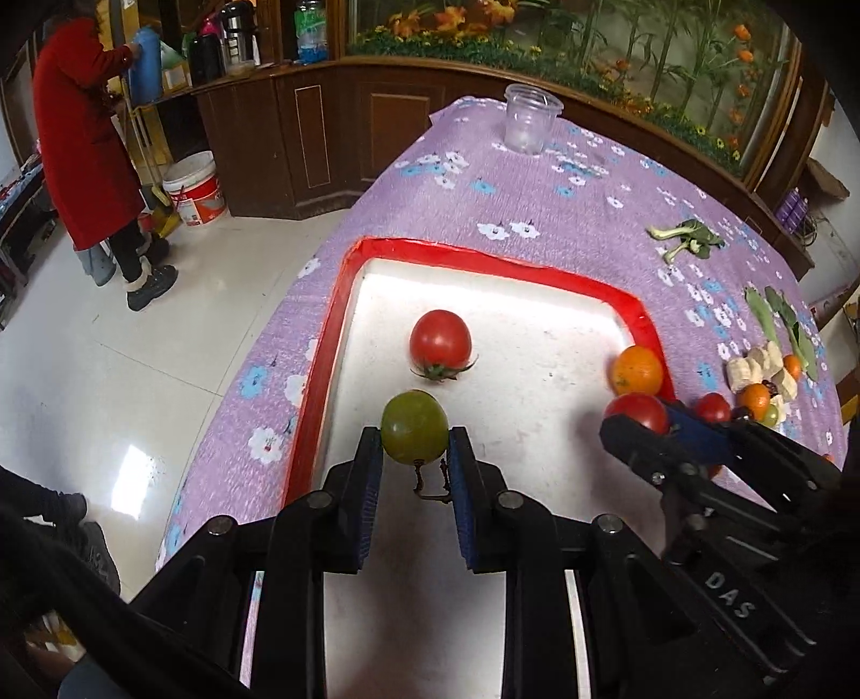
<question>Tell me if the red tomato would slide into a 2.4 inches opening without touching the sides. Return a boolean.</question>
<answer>True</answer>
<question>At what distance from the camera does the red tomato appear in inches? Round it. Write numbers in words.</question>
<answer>Six inches</answer>
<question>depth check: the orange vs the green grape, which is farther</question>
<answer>The orange</answer>
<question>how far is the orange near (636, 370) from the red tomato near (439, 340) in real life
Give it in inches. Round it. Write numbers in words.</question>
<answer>Five inches</answer>
